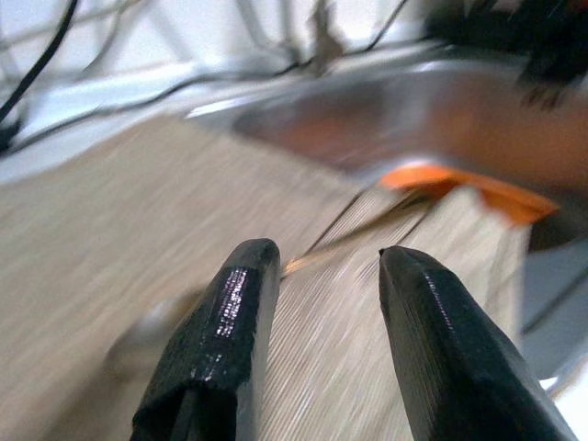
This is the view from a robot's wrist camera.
> how far is it the surface at 92,192 to the stem at pixel 354,231
[a] 367mm
[b] 677mm
[c] 1246mm
[d] 199mm
d
> distance camera the surface at 9,297
[a] 199mm
[b] 335mm
[c] 71mm
[d] 119mm
a
> Which one's nearer, the surface at 462,334 or the stem at pixel 354,231?
[a] the surface at 462,334
[b] the stem at pixel 354,231
a
